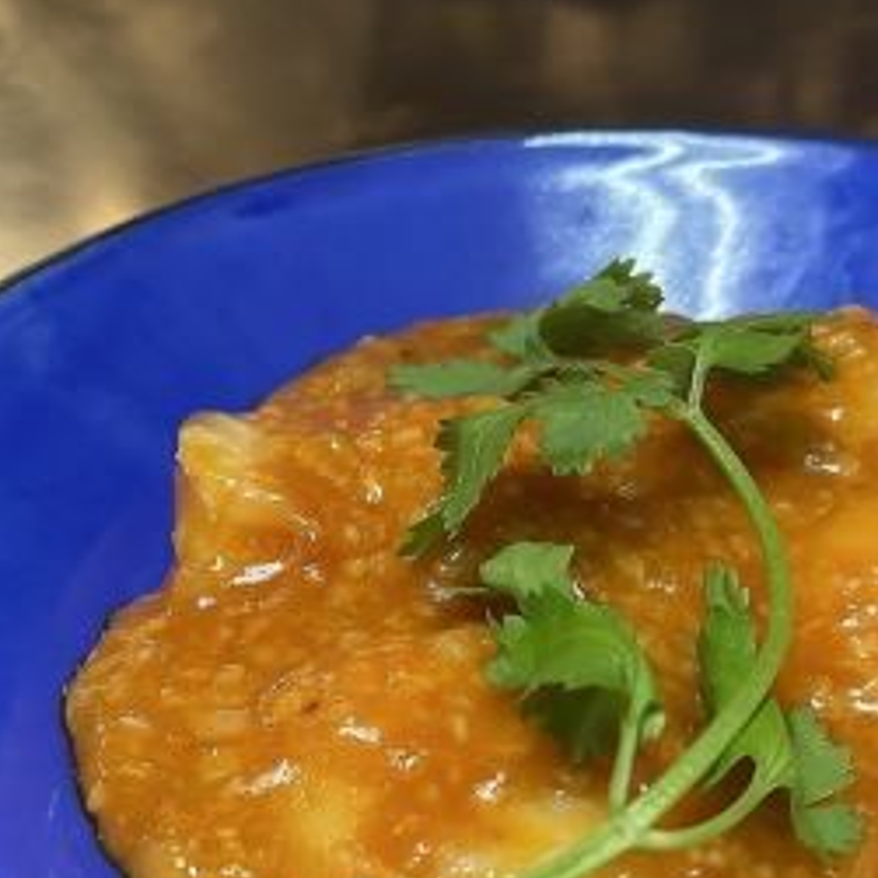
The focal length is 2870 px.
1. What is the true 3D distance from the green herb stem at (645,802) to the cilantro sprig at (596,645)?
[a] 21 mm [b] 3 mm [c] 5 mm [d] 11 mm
[a]
